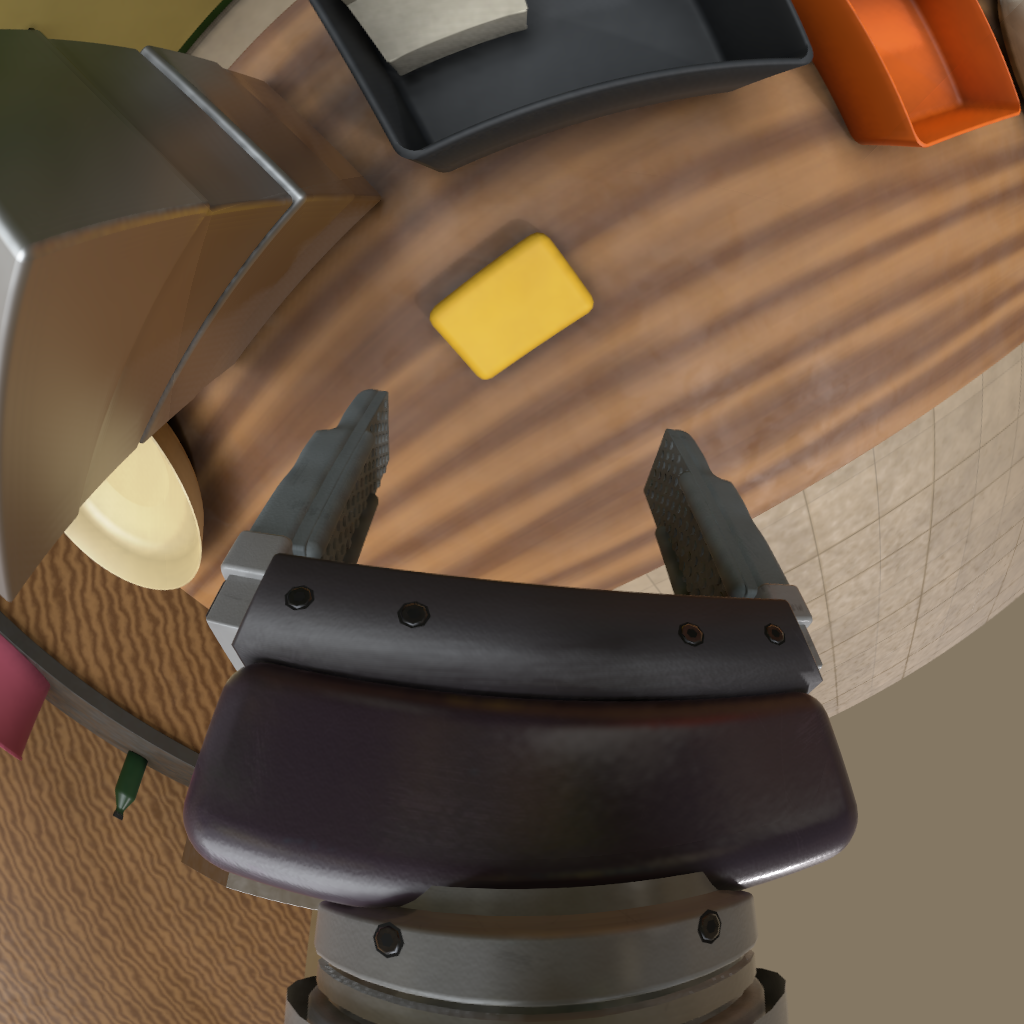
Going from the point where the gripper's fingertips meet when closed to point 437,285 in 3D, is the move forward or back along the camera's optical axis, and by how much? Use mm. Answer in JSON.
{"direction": "forward", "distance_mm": 102}

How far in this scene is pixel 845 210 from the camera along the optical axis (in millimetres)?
195

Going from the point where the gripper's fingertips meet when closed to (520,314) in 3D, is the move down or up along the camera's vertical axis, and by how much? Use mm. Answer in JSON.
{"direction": "up", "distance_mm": 93}

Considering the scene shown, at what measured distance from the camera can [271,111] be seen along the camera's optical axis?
0.137 meters

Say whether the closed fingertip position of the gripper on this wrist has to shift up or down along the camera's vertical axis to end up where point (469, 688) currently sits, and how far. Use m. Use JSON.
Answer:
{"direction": "down", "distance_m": 0.047}

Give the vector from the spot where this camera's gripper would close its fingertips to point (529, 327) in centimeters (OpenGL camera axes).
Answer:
(0.6, 8.7, -9.9)

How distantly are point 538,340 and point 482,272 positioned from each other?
0.178 ft

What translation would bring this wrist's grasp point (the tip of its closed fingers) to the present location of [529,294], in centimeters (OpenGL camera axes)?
(0.6, 10.3, -8.6)

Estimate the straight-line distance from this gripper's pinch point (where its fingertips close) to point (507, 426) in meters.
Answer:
0.172

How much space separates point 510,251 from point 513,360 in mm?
69

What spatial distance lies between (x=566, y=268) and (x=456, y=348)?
8.4cm

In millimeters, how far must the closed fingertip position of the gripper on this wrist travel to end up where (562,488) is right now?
206

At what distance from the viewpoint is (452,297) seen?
24.2cm

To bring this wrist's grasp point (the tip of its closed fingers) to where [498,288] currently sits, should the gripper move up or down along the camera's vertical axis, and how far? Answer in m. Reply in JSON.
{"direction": "up", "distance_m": 0.106}

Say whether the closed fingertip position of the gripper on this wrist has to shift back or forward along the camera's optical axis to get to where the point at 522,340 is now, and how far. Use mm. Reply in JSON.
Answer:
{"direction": "forward", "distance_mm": 105}

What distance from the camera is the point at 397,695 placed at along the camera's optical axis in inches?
2.02

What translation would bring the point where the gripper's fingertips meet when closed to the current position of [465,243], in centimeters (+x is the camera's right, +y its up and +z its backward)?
(-3.3, 14.0, -8.5)

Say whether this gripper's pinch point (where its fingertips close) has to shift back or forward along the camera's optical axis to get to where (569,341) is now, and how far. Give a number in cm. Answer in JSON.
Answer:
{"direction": "forward", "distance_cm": 12.6}

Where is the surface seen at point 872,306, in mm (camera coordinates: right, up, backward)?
(280, 160, -237)

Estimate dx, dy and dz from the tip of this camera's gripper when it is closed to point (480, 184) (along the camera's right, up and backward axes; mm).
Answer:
(-23, 170, -60)
